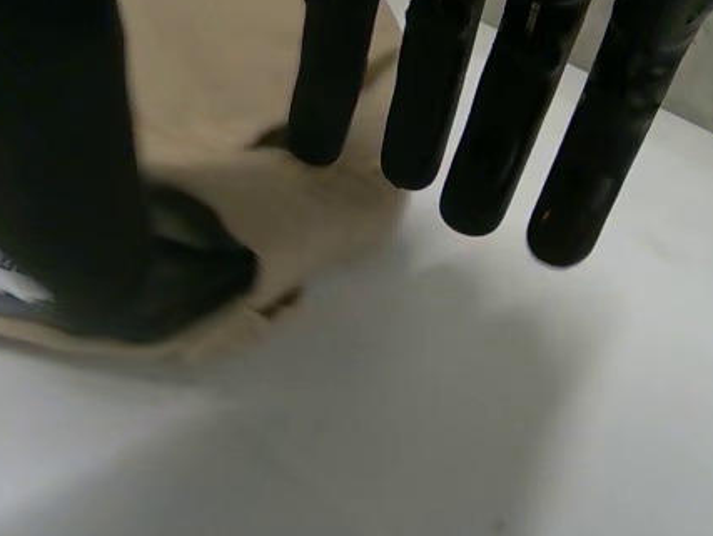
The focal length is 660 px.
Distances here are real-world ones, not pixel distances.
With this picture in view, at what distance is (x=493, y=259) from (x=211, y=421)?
0.189 meters

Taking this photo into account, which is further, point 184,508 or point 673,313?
point 673,313

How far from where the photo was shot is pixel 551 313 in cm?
35.8

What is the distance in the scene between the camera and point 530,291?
36.6 centimetres

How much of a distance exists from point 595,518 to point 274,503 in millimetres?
135

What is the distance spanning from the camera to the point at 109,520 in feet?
0.766

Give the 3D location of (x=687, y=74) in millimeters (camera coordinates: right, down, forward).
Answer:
(271, -159, 543)

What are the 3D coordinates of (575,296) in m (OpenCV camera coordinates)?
(0.122, 0.016, 0.370)

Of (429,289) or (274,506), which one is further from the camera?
(429,289)

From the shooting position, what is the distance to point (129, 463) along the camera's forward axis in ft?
0.819

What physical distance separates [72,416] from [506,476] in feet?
0.595

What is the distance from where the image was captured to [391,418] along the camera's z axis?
29.0 cm

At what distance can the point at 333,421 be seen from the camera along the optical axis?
0.282m

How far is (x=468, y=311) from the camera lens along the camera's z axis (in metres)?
0.346

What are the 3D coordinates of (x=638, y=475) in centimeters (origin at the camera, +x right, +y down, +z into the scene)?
(12.7, 9.3, 29.5)

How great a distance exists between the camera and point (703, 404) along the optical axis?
33.2 centimetres

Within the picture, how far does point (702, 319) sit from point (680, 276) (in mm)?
34

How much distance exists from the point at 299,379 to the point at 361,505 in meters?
0.062

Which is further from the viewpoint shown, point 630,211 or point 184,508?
point 630,211

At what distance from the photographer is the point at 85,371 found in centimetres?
27.2

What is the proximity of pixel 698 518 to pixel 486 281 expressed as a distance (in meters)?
0.151
